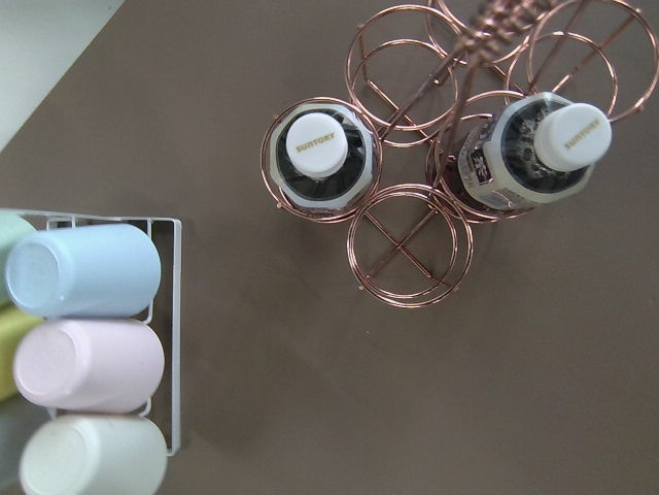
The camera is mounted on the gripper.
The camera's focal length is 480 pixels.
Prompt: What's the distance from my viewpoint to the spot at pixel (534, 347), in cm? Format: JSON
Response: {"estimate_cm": 45.7}

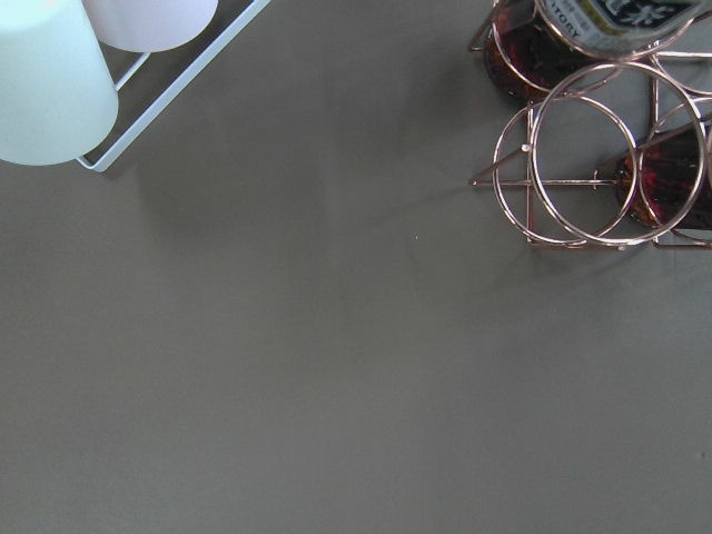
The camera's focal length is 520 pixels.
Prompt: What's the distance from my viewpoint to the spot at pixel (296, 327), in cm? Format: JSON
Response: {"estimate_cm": 36.2}

